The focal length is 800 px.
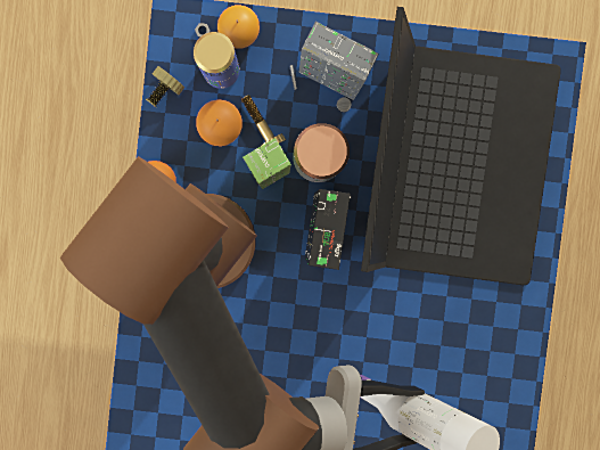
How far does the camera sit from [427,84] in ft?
3.839

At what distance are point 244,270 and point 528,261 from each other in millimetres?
414

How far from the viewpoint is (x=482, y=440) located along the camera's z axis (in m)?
0.948

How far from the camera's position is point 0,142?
1.825 m

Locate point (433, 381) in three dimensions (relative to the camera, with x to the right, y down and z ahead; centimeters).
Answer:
(19.7, 23.1, 118.8)

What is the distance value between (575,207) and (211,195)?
40.85 inches

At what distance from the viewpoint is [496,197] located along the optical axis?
1.175 m

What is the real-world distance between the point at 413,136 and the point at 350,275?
22.2cm

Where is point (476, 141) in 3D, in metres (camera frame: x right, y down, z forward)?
(0.255, -0.120, 1.174)

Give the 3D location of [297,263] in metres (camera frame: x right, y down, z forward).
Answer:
(-0.003, 0.057, 1.182)

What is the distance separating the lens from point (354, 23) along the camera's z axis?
3.871 ft

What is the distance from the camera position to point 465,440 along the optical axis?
939mm

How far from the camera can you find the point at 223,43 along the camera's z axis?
1.042 meters

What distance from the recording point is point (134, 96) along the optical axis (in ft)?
6.007

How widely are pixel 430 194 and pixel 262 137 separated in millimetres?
259

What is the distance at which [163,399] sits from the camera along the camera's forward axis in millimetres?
1180
